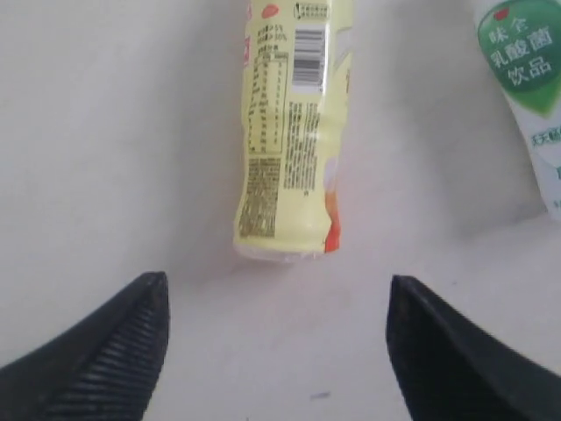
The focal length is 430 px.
Looking at the spot at pixel (328,153) and the spot at pixel (443,314), what sits nearer the lens is the spot at pixel (443,314).
Between the spot at pixel (301,327) and the spot at pixel (493,358), the nearer to the camera turns out to be the spot at pixel (493,358).
Between the spot at pixel (521,15) and the spot at pixel (162,17), the nearer to the camera turns out to be the spot at pixel (521,15).
Seen from the camera, the spot at pixel (519,359) lies at a depth of 8 cm.
The estimated distance from the spot at pixel (443,314) to the spot at pixel (301,327) is 20 cm.
The direct distance between the spot at pixel (328,153) and the spot at pixel (493,358) works out to 17 cm.
